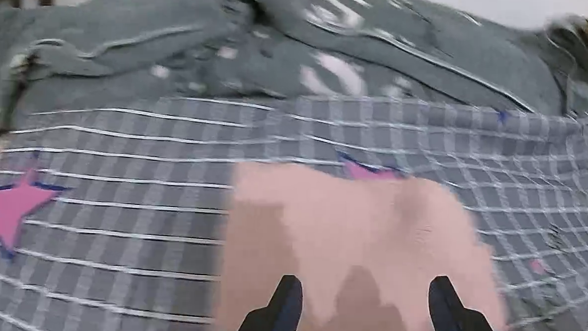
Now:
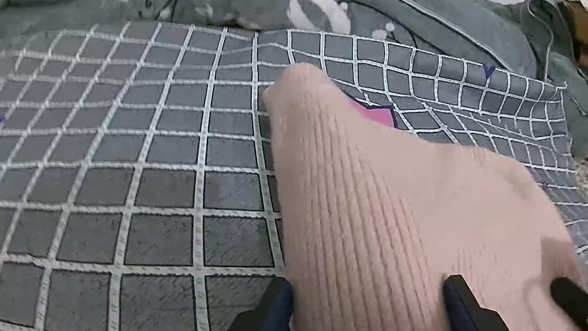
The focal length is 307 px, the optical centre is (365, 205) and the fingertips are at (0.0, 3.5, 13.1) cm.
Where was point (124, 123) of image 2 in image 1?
[165, 199]
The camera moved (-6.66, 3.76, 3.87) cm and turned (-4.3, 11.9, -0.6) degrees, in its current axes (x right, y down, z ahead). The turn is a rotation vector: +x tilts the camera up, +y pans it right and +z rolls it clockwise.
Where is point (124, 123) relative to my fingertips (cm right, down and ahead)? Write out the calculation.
In image 1: (165, 199)
Lens distortion: too large to triangulate
Depth ~ 17.2 cm
Right of the camera ~ -18.2 cm
Down from the camera ~ -6.2 cm
From the fingertips = (right, down, depth) - fingertips = (-18.2, -6.2, 17.2) - (0.0, 3.5, 13.1) = (-18.2, -9.7, 4.1) cm
Between the fingers? no
